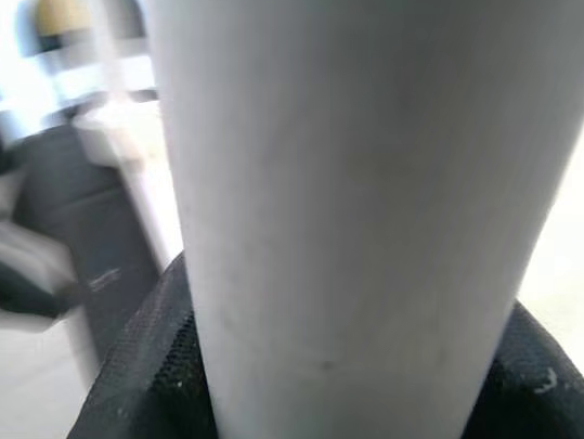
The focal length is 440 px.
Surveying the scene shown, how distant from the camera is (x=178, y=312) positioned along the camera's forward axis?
0.064 metres

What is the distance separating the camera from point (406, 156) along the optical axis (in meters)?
0.044

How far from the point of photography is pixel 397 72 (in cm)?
4.0

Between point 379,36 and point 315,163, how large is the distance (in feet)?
0.044

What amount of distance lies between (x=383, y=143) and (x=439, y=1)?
0.044 ft

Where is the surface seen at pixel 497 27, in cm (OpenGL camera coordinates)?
(1.9, 1.7, -3.9)

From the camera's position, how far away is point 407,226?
0.157ft

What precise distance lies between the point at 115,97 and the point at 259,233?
0.317m

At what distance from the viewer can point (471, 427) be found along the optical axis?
0.207ft

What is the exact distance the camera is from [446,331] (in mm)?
56

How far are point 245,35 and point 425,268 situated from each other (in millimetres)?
32

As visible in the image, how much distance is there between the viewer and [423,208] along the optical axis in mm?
47

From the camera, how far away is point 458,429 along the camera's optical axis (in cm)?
6.3

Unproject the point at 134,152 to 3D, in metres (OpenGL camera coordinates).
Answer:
(-0.109, 0.047, -0.298)

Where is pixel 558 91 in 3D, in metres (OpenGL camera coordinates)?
(0.026, 0.013, -0.044)

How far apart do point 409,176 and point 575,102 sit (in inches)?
0.74

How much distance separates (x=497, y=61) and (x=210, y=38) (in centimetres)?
2.7

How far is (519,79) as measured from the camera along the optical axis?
4.2cm
